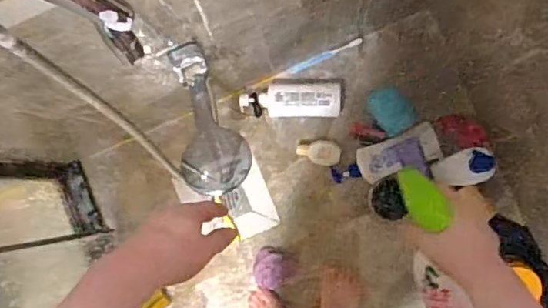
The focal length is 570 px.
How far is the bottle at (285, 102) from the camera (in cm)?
136.7
